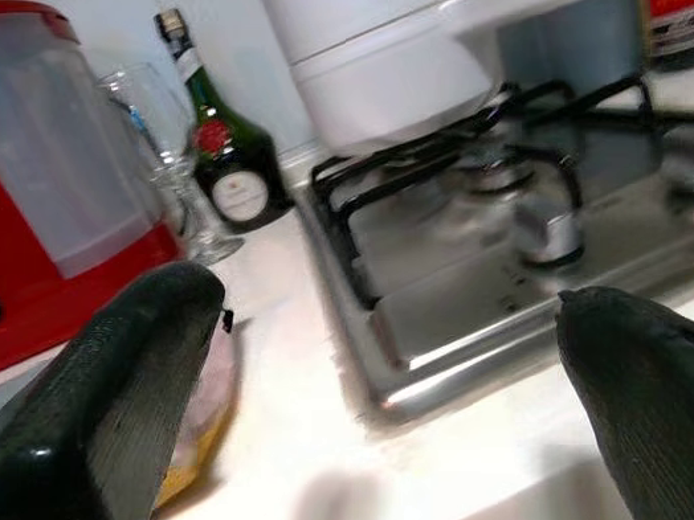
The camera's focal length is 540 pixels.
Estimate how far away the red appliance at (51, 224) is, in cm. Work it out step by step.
True size ≈ 30.4 cm
Opposite edges: (51, 8), (51, 346)
Apparent size = 346 − 8 = 338 px
Depth = focal length × true size / apparent size = 540 × 30.4 / 338 = 48.6 cm
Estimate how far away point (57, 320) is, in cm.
47.6
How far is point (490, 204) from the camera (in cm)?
34.5
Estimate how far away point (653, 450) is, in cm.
7.5
